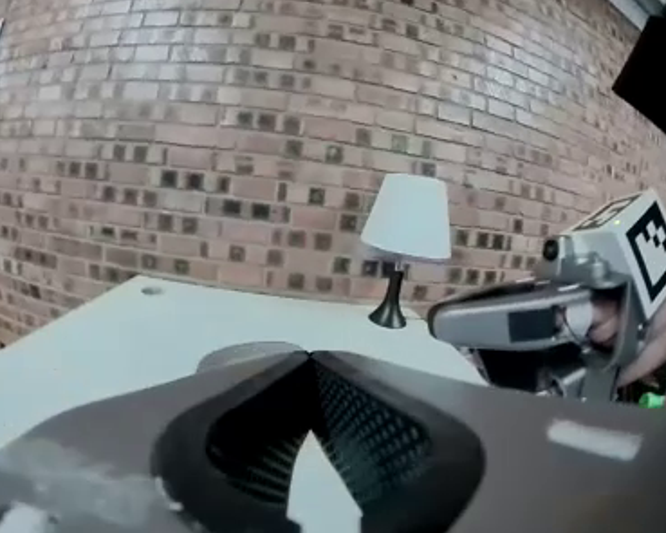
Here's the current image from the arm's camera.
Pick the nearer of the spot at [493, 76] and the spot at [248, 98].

The spot at [248, 98]

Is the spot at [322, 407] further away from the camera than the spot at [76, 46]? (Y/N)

N

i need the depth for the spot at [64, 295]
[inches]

About 25.5 inches

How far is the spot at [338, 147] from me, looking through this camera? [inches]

About 26.7 inches

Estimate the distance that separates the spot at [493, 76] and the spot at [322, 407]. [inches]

About 40.5 inches

